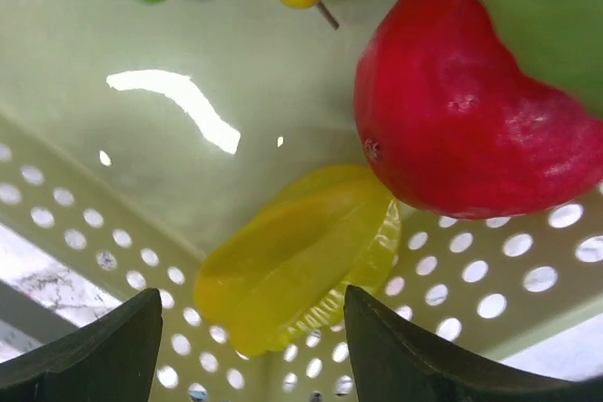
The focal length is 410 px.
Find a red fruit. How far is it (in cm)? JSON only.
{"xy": [466, 138], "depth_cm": 9.4}
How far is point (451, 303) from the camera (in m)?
0.138
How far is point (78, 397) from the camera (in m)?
0.083
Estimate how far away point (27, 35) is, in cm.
15.8
